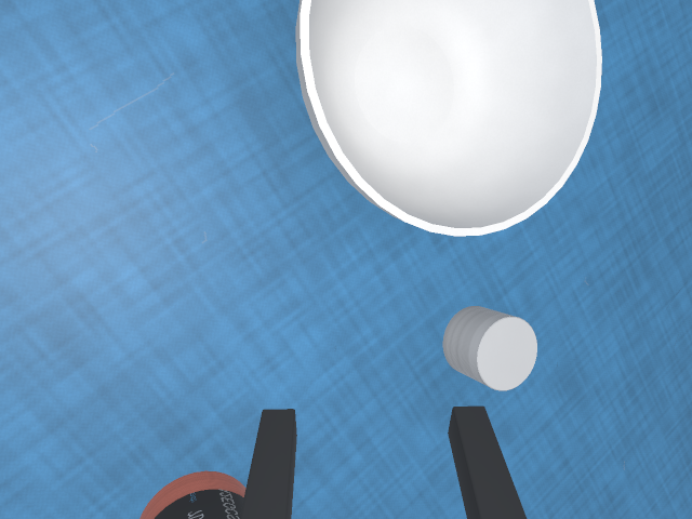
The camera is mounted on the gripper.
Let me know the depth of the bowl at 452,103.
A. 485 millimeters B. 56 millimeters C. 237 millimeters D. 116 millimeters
C. 237 millimeters
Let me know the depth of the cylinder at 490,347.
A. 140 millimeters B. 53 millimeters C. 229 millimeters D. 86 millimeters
C. 229 millimeters
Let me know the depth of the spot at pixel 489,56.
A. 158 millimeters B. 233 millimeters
B. 233 millimeters
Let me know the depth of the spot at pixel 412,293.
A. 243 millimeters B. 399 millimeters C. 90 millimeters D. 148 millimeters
A. 243 millimeters
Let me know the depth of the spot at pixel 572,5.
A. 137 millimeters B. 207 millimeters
B. 207 millimeters
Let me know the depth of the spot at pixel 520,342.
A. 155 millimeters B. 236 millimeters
B. 236 millimeters
